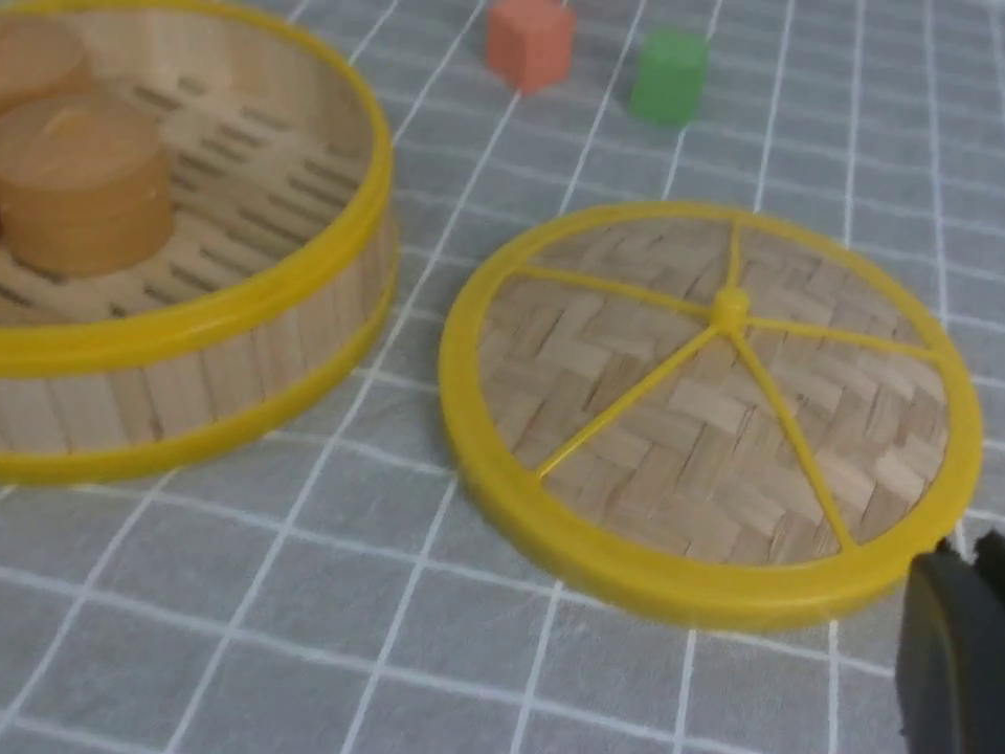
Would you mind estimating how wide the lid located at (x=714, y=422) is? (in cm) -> 21 cm.
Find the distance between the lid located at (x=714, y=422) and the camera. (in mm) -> 361 mm.
